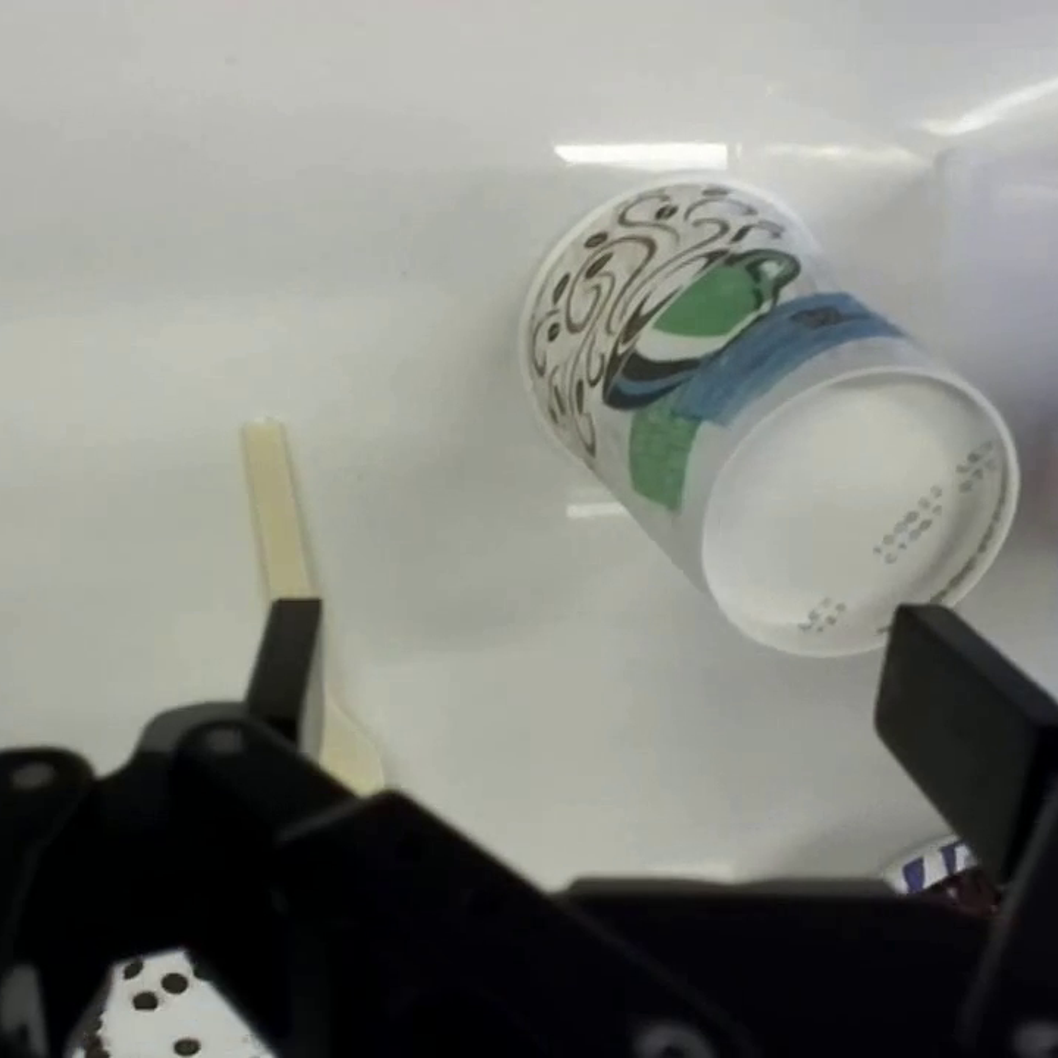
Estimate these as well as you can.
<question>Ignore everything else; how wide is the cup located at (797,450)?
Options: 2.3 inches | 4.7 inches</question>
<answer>2.3 inches</answer>
